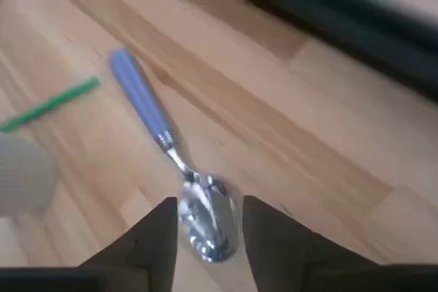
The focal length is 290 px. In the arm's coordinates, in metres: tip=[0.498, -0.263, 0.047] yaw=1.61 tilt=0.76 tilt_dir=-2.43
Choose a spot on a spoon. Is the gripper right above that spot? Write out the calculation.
Spoon: pixel (200, 215)
Where the gripper would land: (251, 211)
Error right in the image ≈ -0.025 m
Error up in the image ≈ -0.002 m
Image right, in the arm's axes = (cos(yaw), sin(yaw)) = (cos(1.61), sin(1.61)) = (-0.039, 0.999)
Image up, in the arm's axes = (-sin(yaw), cos(yaw)) = (-0.999, -0.039)
Move = error right * image right + error up * image up = -0.025 * (-0.039, 0.999) + (-0.002) * (-0.999, -0.039) = (0.003, -0.025) m
Target = tip + move = (0.498, -0.263) + (0.003, -0.025) = (0.501, -0.288) m
Distance to move = sqrt(0.003^2 + (-0.025)^2) = 0.025 m
Lined up (within 0.02 m)? 0.025 >= 0.02, so no
